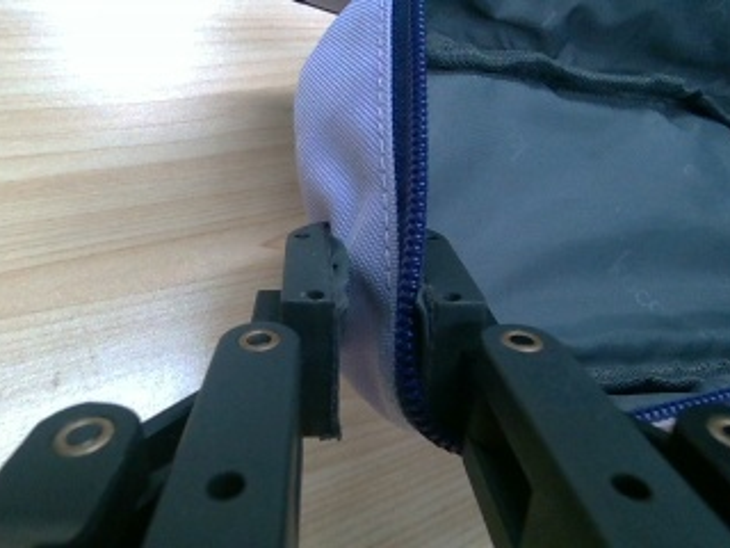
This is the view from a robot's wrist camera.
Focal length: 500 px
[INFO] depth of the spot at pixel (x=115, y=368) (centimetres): 14.9
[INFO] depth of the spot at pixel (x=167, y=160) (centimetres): 19.3
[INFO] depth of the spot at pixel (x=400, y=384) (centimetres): 8.2
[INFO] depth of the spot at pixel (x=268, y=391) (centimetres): 6.1
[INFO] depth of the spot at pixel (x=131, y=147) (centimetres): 18.9
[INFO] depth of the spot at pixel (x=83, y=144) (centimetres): 18.1
